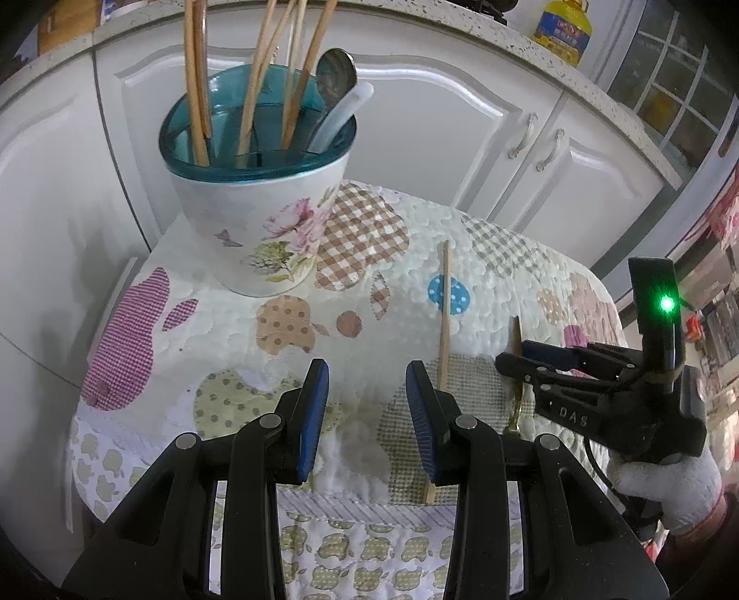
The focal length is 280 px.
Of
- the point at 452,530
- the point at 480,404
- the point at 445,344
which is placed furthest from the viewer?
the point at 445,344

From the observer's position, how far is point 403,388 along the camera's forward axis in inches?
7.52

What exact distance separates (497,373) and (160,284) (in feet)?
0.950

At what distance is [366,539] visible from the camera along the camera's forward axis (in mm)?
129

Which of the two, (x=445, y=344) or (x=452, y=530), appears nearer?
(x=452, y=530)

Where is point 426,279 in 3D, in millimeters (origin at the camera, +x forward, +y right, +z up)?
(251, 54, 21)

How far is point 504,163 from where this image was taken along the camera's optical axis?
17.84 inches

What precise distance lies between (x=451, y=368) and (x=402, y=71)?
1.392 feet

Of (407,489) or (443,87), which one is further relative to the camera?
(443,87)

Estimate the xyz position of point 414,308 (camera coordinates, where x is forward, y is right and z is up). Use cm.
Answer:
(23.1, 4.0, -0.5)

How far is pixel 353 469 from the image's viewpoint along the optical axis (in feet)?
0.507

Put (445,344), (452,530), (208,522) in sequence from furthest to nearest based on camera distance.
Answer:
(445,344)
(452,530)
(208,522)

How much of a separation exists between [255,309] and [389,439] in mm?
132

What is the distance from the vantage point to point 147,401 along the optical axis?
143mm

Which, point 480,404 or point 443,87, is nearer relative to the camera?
point 480,404

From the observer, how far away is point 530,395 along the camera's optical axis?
0.677 ft

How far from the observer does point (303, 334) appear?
0.198 meters

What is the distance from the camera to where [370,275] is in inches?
9.44

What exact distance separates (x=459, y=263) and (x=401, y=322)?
100 mm

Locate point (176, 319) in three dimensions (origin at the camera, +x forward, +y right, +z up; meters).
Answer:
(0.180, -0.142, -0.013)

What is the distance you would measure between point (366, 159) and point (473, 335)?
0.392 m

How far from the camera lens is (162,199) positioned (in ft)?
1.744
